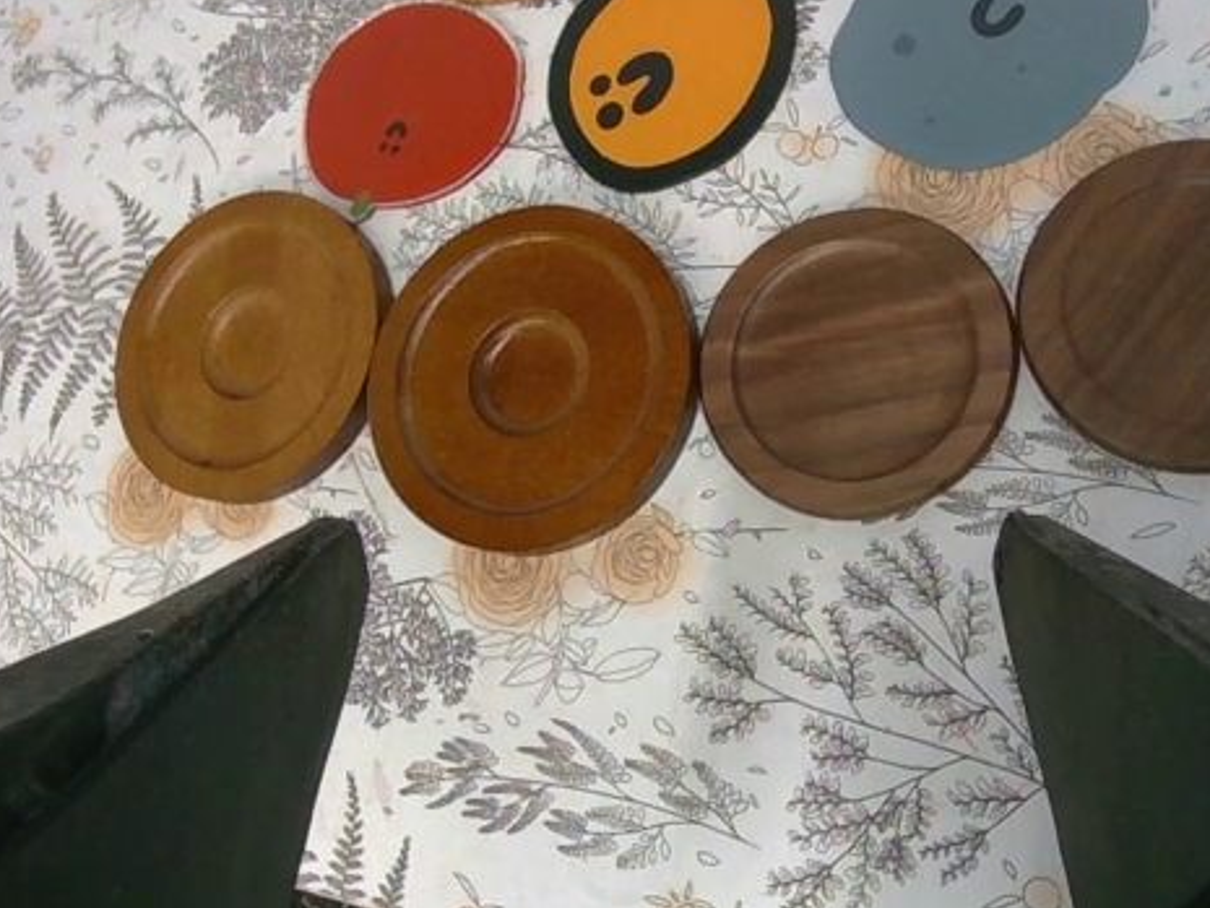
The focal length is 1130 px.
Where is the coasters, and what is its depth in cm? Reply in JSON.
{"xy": [857, 360], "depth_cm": 31.7}
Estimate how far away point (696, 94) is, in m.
0.36
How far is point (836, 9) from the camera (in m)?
0.35
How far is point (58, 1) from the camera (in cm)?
47.2
